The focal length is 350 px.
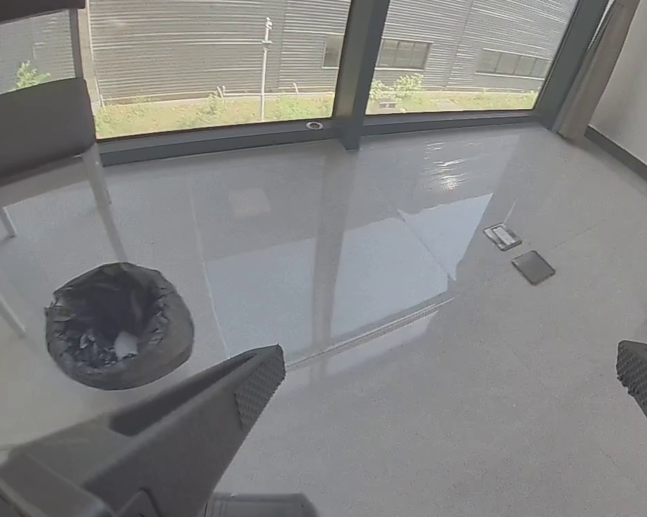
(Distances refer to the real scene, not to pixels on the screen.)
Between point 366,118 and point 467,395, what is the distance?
4.049 feet

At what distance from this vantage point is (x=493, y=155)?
158.9 centimetres

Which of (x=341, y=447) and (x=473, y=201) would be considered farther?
(x=473, y=201)

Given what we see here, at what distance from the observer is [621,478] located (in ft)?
2.068

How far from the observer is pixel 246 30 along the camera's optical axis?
1133mm

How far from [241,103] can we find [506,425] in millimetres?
1392

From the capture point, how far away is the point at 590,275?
108.1 cm

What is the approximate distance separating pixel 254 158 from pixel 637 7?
95.50 inches

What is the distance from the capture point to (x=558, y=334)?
92.6 centimetres

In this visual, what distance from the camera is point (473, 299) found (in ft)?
3.314

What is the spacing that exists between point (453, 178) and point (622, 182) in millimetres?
1213

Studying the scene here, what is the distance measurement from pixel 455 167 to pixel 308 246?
2.663ft

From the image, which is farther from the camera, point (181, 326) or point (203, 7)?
point (203, 7)

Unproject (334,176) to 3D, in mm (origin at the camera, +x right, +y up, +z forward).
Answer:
(35, 310, 1356)

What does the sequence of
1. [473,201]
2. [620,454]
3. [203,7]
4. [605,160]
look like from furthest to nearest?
[605,160] > [473,201] > [203,7] > [620,454]

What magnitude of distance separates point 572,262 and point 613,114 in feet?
4.867

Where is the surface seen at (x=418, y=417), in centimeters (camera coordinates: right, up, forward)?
(19.6, -37.3, 79.0)

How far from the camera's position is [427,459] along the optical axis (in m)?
0.729

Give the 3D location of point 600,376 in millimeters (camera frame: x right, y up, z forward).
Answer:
(755, -392, 821)

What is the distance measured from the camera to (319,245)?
1123mm

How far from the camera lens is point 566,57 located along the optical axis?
5.275ft

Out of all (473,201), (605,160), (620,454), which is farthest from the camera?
(605,160)

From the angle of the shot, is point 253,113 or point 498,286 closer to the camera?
point 498,286
